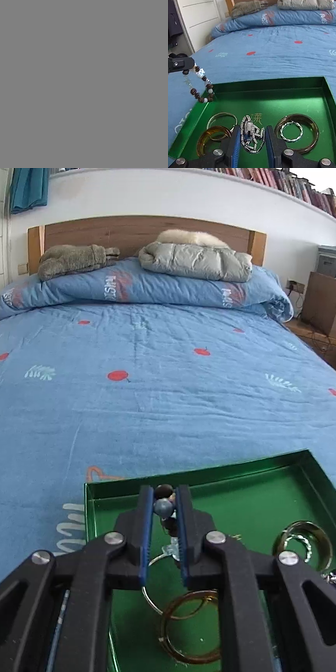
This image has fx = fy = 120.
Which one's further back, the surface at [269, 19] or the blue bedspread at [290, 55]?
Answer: The surface at [269, 19].
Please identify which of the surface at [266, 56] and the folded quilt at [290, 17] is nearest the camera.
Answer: The surface at [266, 56].
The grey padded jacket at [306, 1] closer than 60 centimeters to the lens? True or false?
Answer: False.
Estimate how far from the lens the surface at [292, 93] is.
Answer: 27.2 centimeters.
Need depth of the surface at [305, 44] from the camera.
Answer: 53.5 centimeters.
